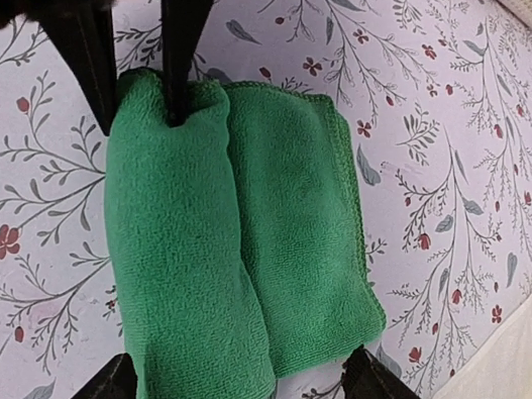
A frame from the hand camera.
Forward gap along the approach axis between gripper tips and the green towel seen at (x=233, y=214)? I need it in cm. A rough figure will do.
6
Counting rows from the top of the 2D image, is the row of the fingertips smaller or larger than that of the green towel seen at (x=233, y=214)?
larger
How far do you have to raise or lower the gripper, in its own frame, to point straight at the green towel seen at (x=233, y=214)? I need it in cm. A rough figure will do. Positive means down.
-2
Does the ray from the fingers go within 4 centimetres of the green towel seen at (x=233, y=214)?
yes
